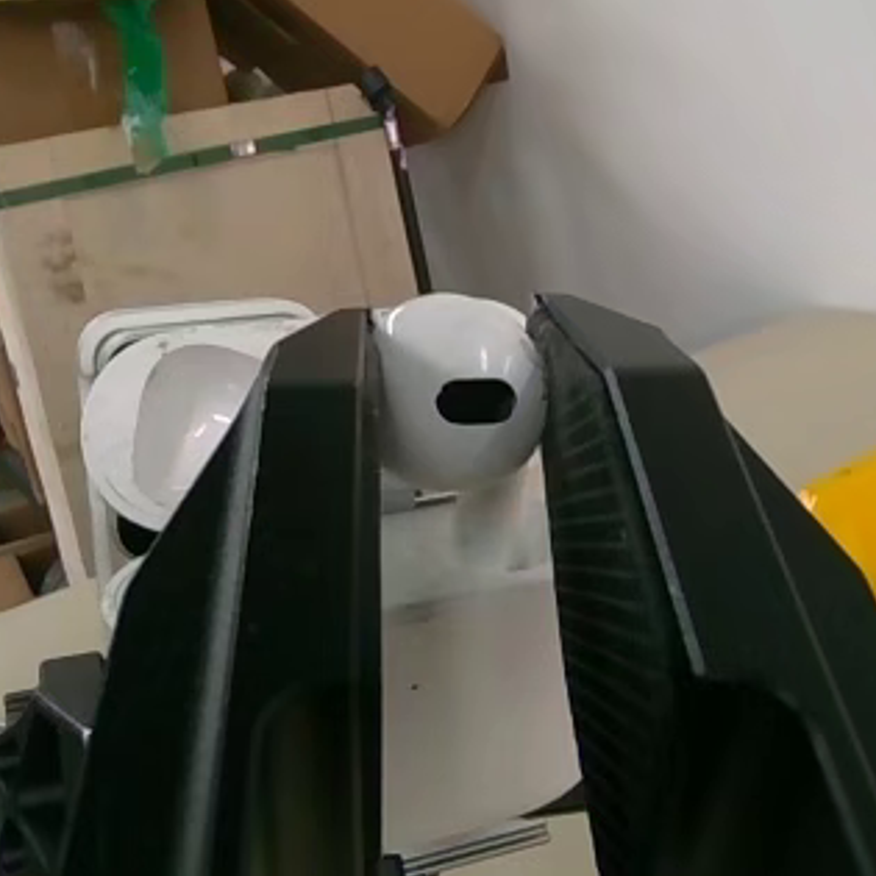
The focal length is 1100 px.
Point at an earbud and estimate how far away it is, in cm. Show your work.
Position in the image: (454, 399)
Endpoints: (455, 294), (467, 491)
Apparent size = √((467 - 455)² + (491 - 294)²) = 197 px
Real size ≈ 1.7 cm
Distance = focal length · real size / apparent size = 1100 · 1.7 / 197 = 9.5 cm
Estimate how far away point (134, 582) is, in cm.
6.6
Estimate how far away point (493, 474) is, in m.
0.095
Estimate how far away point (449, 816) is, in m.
0.111
